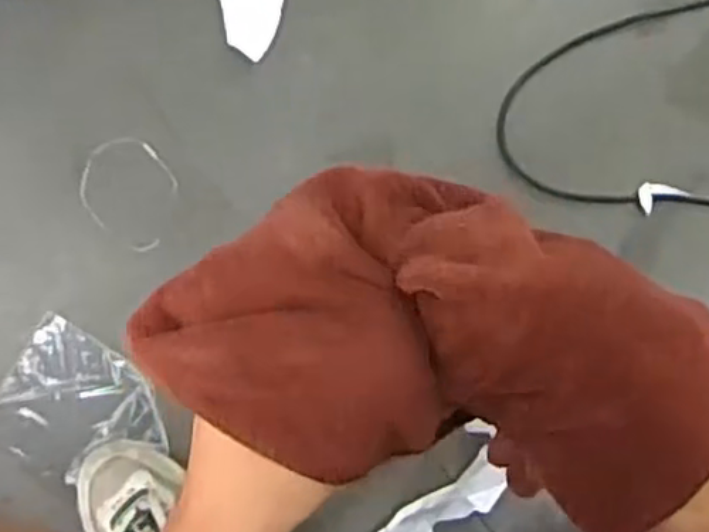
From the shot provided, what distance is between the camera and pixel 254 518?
327mm

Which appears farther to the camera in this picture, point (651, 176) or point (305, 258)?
point (651, 176)

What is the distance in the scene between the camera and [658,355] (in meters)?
0.291

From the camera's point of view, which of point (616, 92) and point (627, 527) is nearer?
point (627, 527)

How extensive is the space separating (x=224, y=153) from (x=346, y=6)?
0.204 metres

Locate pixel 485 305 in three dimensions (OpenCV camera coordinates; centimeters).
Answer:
(4.5, 1.4, 30.0)

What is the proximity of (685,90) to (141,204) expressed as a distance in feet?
1.911

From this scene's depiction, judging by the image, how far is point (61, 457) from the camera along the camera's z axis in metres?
0.911

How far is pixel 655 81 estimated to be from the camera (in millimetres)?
914

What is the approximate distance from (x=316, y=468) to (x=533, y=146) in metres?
0.655

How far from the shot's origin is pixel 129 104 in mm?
962

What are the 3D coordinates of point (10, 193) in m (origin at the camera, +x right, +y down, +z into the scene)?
(-0.344, -0.072, 0.965)

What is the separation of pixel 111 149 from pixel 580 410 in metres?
0.753

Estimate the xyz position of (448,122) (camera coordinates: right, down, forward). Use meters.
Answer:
(0.100, -0.151, 0.927)

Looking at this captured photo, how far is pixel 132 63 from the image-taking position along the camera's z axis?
0.962 metres

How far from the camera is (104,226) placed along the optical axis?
94.1 cm

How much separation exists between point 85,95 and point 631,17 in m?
0.581

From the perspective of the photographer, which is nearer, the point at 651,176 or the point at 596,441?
the point at 596,441

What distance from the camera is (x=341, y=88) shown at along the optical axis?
36.94 inches

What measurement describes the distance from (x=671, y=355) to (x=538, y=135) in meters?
0.656

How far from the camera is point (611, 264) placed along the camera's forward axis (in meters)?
0.319
